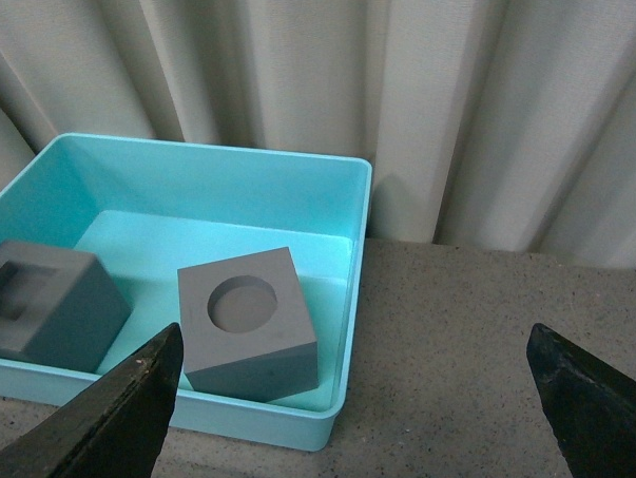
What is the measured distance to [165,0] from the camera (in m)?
0.311

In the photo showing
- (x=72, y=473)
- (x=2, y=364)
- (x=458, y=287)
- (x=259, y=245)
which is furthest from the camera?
(x=259, y=245)

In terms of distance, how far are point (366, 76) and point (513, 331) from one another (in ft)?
0.886

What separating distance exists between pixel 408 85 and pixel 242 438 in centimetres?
30.1

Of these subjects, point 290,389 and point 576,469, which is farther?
point 290,389

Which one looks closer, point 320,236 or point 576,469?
point 576,469

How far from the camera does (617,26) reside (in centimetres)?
28.2

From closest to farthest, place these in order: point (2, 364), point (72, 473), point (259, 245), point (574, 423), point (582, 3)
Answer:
point (72, 473) → point (574, 423) → point (2, 364) → point (582, 3) → point (259, 245)

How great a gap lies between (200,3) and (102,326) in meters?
0.284

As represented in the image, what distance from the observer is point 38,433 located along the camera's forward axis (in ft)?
0.207

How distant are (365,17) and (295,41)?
0.063 meters

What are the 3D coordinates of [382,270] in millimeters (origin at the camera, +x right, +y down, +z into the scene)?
(66, 32, 433)

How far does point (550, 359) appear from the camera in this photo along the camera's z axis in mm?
92

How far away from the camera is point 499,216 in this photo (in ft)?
1.432

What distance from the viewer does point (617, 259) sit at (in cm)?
43.8

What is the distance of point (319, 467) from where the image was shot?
305 millimetres

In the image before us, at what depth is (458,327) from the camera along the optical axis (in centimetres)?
38.6

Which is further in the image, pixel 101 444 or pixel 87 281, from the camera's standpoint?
pixel 87 281

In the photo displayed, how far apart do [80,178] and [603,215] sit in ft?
1.821

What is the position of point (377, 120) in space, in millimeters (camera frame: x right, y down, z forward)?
(59, -119, 422)

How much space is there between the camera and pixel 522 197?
1.329ft

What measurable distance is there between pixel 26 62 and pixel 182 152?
146 millimetres

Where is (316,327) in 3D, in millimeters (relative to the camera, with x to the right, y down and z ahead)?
(-1, 81, 384)
